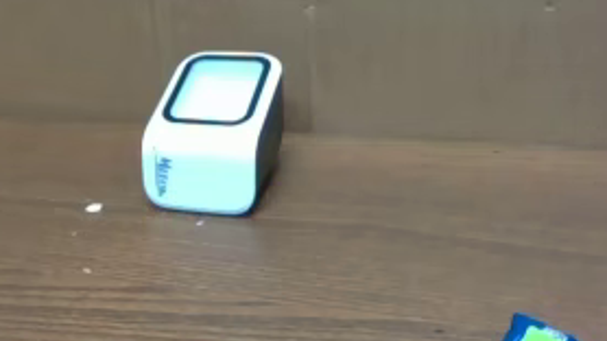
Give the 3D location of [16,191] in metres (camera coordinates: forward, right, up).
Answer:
(0.574, -0.240, -0.017)

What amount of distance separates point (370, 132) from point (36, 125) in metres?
0.335

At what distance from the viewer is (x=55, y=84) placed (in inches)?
28.01

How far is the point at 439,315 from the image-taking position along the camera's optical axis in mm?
412

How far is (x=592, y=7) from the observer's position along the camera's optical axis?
563mm

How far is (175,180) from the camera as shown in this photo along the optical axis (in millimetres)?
522

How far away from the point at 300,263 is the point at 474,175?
7.12 inches

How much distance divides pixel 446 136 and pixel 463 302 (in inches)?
9.46

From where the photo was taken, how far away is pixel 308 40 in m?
0.628

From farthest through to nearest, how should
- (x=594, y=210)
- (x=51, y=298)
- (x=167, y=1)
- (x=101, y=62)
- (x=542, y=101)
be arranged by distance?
(x=101, y=62) → (x=167, y=1) → (x=542, y=101) → (x=594, y=210) → (x=51, y=298)

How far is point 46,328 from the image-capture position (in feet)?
1.338

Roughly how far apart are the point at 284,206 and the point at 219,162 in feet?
0.204

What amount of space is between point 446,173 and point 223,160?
18.1 cm

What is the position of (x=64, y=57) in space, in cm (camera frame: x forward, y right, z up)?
(69.6, -24.2, 11.4)

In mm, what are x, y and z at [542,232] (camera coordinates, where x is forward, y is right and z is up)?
(490, 158, -41)

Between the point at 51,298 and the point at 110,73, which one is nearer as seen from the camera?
the point at 51,298

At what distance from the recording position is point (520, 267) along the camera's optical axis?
0.453 meters

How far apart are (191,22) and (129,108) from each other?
0.116m

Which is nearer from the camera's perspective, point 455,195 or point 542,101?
point 455,195

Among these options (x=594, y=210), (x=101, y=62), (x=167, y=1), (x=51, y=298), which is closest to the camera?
(x=51, y=298)

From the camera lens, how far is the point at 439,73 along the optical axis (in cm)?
61.4

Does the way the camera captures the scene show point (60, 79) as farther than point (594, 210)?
Yes

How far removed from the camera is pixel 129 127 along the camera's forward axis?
2.261 ft
